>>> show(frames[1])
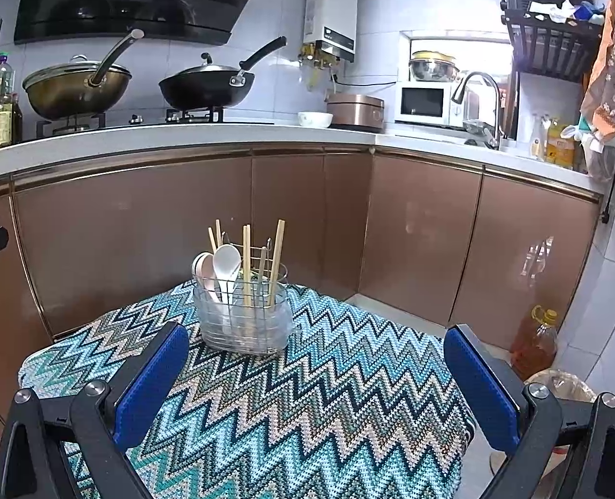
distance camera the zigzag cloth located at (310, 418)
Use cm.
~33.6 centimetres

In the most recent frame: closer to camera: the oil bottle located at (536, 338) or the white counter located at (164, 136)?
the white counter

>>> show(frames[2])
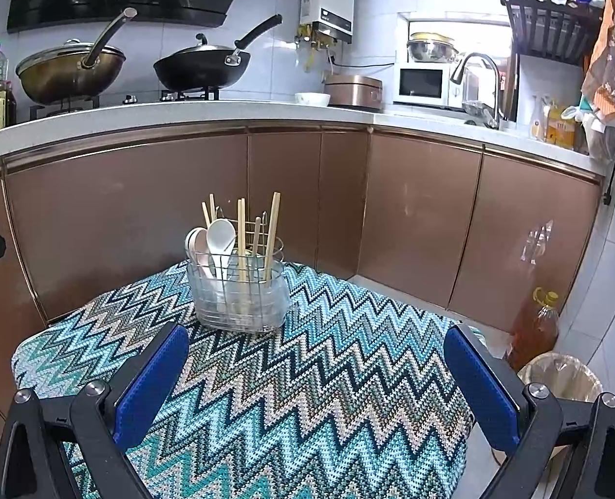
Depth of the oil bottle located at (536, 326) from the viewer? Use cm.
~76.3 centimetres

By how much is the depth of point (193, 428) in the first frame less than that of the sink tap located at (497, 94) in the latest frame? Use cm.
72.7 centimetres

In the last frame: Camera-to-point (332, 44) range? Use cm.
~148.0 centimetres

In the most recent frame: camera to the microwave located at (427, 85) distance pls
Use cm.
~134.4 centimetres

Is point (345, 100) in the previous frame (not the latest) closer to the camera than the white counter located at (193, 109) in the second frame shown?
no

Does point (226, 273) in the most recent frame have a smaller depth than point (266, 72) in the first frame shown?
yes

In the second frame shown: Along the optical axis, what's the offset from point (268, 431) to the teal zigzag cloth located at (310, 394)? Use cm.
~5.2 centimetres

